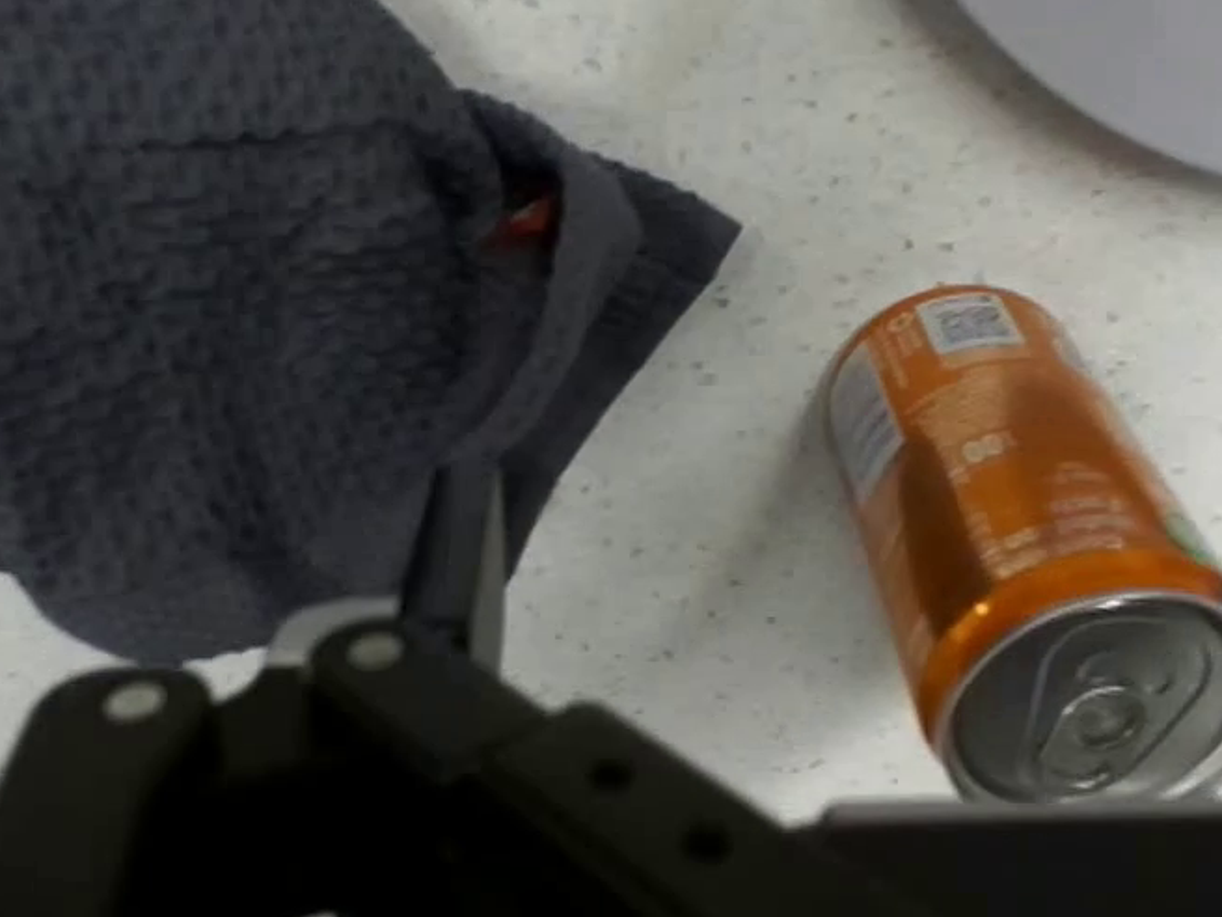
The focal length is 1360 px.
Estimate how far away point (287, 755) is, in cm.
10.8
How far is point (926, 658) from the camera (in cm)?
22.5
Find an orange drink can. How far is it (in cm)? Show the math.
Pixel: (1010, 504)
Endpoints: (889, 622), (1170, 492)
Span in pixels = √((1170 - 889)² + (622 - 492)²) = 310 px
Real span ≈ 5.3 cm
Distance = focal length · real span / span in pixels = 1360 · 5.3 / 310 = 23.3 cm
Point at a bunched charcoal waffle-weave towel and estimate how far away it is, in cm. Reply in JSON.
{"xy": [97, 185], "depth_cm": 19.8}
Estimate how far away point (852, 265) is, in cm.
29.4
